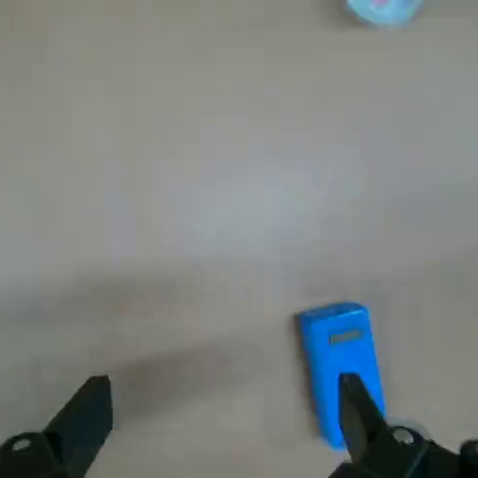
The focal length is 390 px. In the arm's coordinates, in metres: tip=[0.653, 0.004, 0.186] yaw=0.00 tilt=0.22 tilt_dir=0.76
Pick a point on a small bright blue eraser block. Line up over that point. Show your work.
Small bright blue eraser block: at (335, 331)
Spot straight below the gripper: (207, 311)
Offset right in the image ~ 0.101 m
Offset up in the image ~ -0.014 m
Image right, in the arm's axes = (cos(yaw), sin(yaw)) = (cos(0.00), sin(0.00)) = (1.000, 0.000)
Image up, in the arm's axes = (-sin(yaw), cos(yaw)) = (0.000, 1.000)
Move = offset right * image right + offset up * image up = 0.101 * (1.000, 0.000) + (-0.014) * (0.000, 1.000) = (0.101, -0.014) m
Goal = tip + move = (0.653, 0.004) + (0.101, -0.014) = (0.754, -0.010) m
Length of the move = sqrt(0.101**2 + (-0.014)**2) = 0.102 m
Lined up before the move (within 0.02 m)? 0.102 >= 0.02, so no
